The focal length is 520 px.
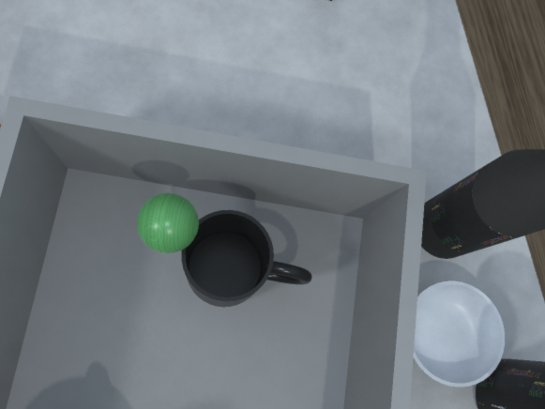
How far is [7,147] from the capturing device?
13.85 inches

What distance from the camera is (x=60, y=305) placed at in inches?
17.40

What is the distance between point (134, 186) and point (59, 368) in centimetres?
16.6

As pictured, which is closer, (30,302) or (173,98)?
(30,302)

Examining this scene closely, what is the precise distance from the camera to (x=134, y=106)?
1.627 feet

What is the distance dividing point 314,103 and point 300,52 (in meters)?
0.058

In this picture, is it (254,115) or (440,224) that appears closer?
(440,224)

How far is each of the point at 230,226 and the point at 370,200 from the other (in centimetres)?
12.0

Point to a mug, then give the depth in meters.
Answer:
(234, 260), 0.465 meters

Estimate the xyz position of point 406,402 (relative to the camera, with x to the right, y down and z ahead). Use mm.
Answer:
(88, 130, 342)

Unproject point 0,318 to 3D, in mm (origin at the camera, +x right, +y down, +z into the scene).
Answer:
(-197, 82, 377)

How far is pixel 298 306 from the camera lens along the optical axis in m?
0.466

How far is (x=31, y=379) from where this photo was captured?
42.5 centimetres

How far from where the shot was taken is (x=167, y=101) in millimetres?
501

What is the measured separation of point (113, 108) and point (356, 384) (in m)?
0.329

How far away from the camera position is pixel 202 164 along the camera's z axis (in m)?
0.406

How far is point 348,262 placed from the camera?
481mm

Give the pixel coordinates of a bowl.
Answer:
(457, 334)

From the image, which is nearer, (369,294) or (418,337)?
(369,294)

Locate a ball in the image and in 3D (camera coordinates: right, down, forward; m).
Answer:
(167, 222), at (-0.071, 0.012, 0.353)
